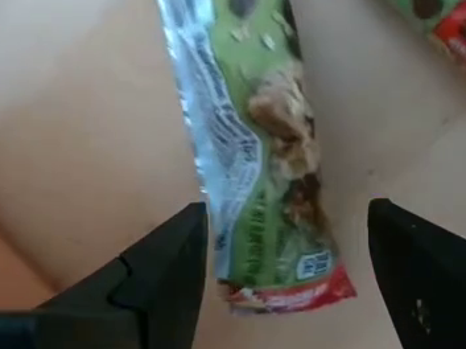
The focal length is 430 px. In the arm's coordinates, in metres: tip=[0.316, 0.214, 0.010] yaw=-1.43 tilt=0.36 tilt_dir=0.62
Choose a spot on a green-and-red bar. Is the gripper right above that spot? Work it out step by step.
Green-and-red bar: at (255, 123)
Spot straight below the gripper: (284, 214)
Error right in the image ~ -0.007 m
Error up in the image ~ 0.023 m
Image right, in the arm's axes = (cos(yaw), sin(yaw)) = (cos(-1.43), sin(-1.43)) = (0.140, -0.990)
Image up, in the arm's axes = (-sin(yaw), cos(yaw)) = (0.990, 0.140)
Move = error right * image right + error up * image up = -0.007 * (0.140, -0.990) + 0.023 * (0.990, 0.140) = (0.022, 0.010) m
Target = tip + move = (0.316, 0.214) + (0.022, 0.010) = (0.338, 0.224) m
Distance to move = sqrt(0.022**2 + 0.010**2) = 0.024 m
Lined up (within 0.02 m)? 0.024 >= 0.02, so no
